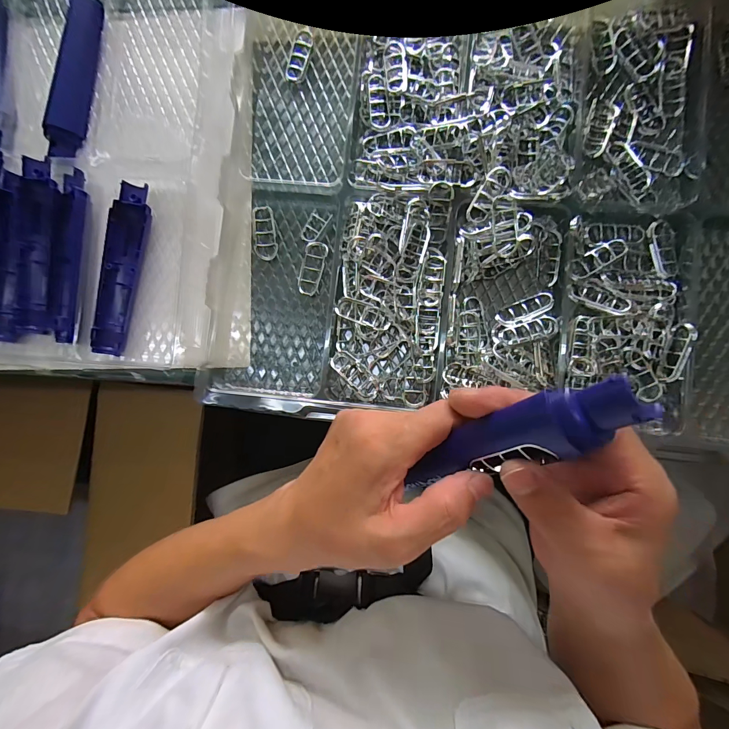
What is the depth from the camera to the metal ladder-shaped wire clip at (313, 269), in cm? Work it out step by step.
Opposite edges: (319, 242), (305, 295)
True size across the view ≈ 5.4 cm
Size in the image = √((319 - 305)² + (295 - 242)²) = 55 px
Focal length ≈ 360 px
Depth = focal length · true size / size in the image = 360 · 5.4 / 55 = 35.3 cm
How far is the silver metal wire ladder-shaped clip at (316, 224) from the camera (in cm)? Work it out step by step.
Opposite edges: (325, 212), (308, 243)
True size across the view ≈ 3.5 cm
Size in the image = √((325 - 308)² + (243 - 212)²) = 35 px
Depth = focal length · true size / size in the image = 360 · 3.5 / 35 = 36.0 cm
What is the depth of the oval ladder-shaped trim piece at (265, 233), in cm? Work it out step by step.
Opposite edges: (266, 205), (265, 262)
True size across the view ≈ 5.6 cm
Size in the image = √((266 - 265)² + (262 - 205)²) = 57 px
Depth = focal length · true size / size in the image = 360 · 5.6 / 57 = 35.4 cm
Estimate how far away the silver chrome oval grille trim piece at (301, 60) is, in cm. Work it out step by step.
Opposite edges: (308, 31), (292, 83)
True size across the view ≈ 5.5 cm
Size in the image = √((308 - 292)² + (83 - 31)²) = 54 px
Depth = focal length · true size / size in the image = 360 · 5.5 / 54 = 36.7 cm
